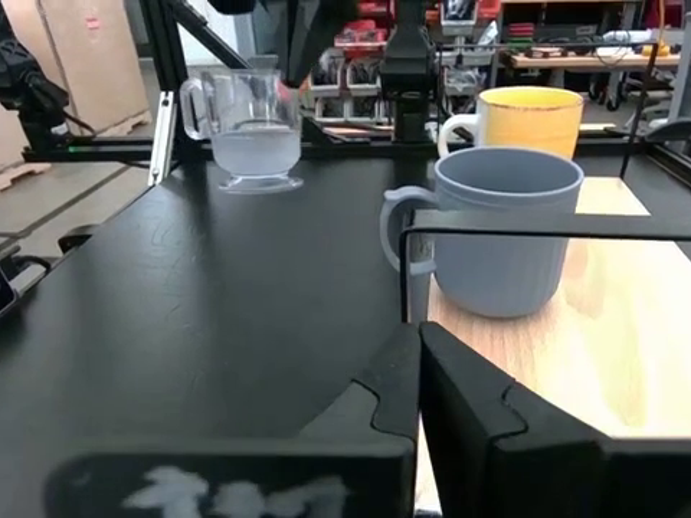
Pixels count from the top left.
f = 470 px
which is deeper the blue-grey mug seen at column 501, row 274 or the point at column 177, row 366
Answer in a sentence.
In terms of distance to the camera, between the blue-grey mug seen at column 501, row 274 and the point at column 177, row 366 the larger belongs to the point at column 177, row 366.

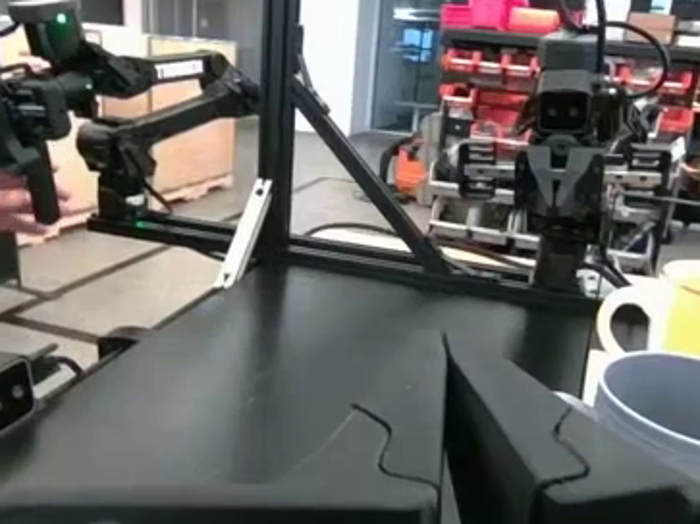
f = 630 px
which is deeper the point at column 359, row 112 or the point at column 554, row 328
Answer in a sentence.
In terms of distance to the camera, between the point at column 359, row 112 and the point at column 554, row 328 the larger belongs to the point at column 359, row 112.

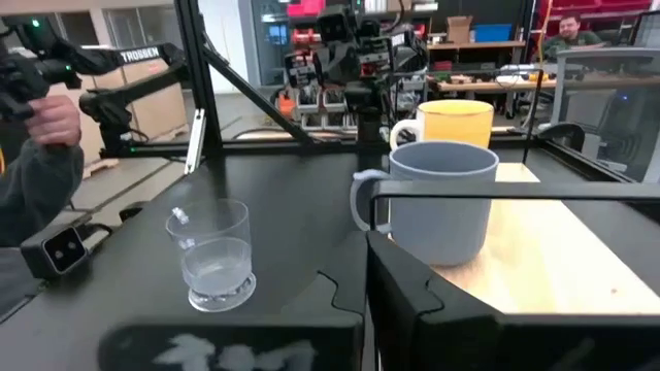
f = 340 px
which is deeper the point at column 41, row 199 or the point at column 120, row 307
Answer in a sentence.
In terms of distance to the camera, between the point at column 41, row 199 and the point at column 120, row 307 the larger belongs to the point at column 41, row 199.

